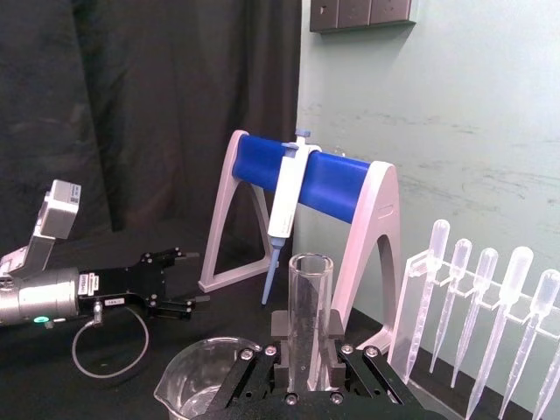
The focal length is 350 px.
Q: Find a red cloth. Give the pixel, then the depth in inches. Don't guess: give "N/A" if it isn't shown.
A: N/A
